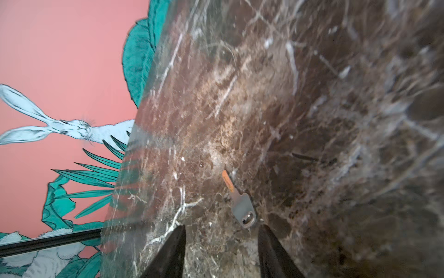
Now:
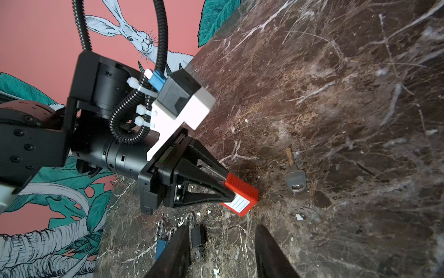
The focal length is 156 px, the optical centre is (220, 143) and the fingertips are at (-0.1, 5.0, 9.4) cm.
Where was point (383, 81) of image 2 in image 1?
[274, 49]
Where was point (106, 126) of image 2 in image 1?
out of view
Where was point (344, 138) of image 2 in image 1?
[268, 130]
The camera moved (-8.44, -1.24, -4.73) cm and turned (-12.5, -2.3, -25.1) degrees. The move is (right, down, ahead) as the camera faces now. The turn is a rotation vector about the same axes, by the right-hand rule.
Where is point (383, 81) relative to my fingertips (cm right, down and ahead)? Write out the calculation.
Match in image 1: (274, 49)
Lens distortion: small
Without the rotation = (274, 49) rotated by (12.5, 2.3, 25.1) degrees = (340, 35)
Disparity in y = 35 - 81 = -46 px
Pixels from centre = 35 - 143 = -108 px
Depth = (focal length * move down - pixels from centre * move ahead) / disparity = (156 * (-1.24) - (-108) * (-4.73)) / (-46) = (-193.44 - 510.84) / (-46) = -704.28 / (-46) = 15.3 cm
Right of the camera: about 16.1 cm
Down from the camera: about -5.7 cm
From the fingertips = (right, down, depth) - fingertips = (16.1, -5.7, 15.3) - (-0.1, 5.0, 9.4) = (16.2, -10.7, 5.9) cm
If I closed now, would that point be between the fingertips? no
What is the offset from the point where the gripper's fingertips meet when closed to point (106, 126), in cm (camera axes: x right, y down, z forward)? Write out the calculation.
Match in image 1: out of view, so can't triangulate
Depth: about 19.6 cm
Right of the camera = (x - centre x) * depth / focal length = (106 - 220) * 19.6 / 156 = -14.3 cm
Down from the camera = (y - centre y) * depth / focal length = (126 - 143) * 19.6 / 156 = -2.1 cm
From the fingertips = (right, down, depth) - fingertips = (-14.3, -2.1, 19.6) - (-0.1, 5.0, 9.4) = (-14.2, -7.1, 10.2) cm
If I closed now, would that point be between the fingertips? no
